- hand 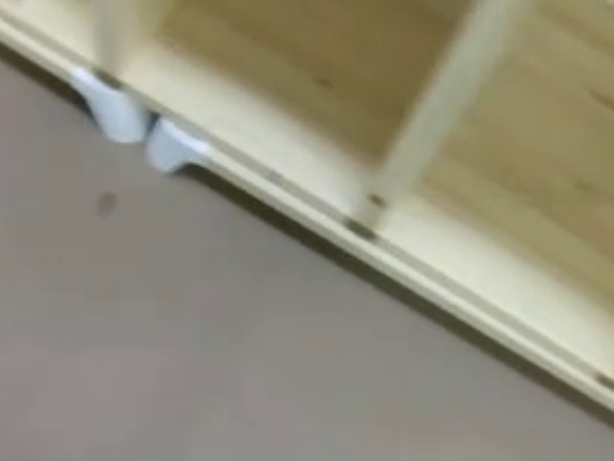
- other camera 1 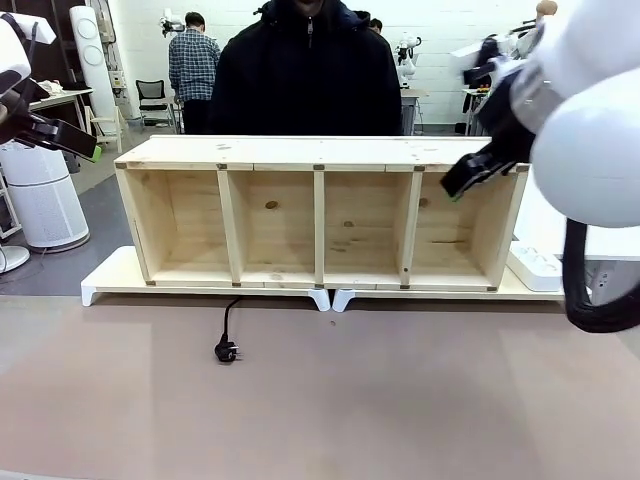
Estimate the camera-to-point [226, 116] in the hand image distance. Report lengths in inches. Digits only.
20.1
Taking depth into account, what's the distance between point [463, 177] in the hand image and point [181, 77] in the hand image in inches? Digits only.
7.6
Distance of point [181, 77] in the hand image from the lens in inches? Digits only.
20.3
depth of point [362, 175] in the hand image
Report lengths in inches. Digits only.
20.2
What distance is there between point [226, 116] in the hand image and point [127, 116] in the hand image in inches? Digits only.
3.0
